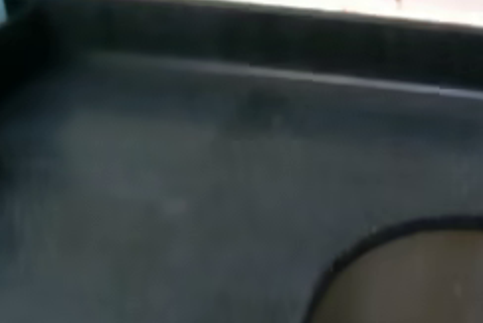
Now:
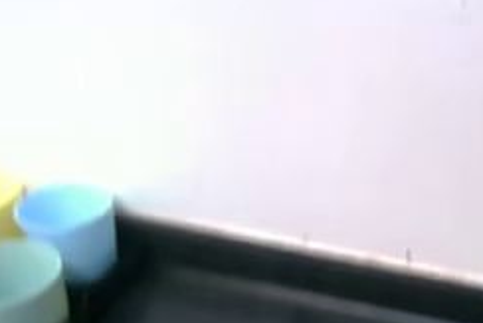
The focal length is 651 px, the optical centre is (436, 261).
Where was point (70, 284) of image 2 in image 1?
out of view
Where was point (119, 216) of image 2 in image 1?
out of view
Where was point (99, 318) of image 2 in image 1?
out of view
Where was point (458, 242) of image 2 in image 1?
out of view
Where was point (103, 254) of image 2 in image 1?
out of view
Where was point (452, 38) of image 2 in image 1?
out of view
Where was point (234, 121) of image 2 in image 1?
out of view
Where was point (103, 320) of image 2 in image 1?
out of view
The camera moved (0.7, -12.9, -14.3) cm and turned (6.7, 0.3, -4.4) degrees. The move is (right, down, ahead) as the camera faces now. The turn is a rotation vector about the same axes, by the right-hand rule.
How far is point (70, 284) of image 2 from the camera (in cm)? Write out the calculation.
Same point in image 1: out of view, so can't triangulate
Depth by eye ≈ 56.3 cm
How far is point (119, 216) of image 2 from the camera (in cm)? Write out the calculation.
Same point in image 1: out of view, so can't triangulate
Depth by eye ≈ 64.1 cm
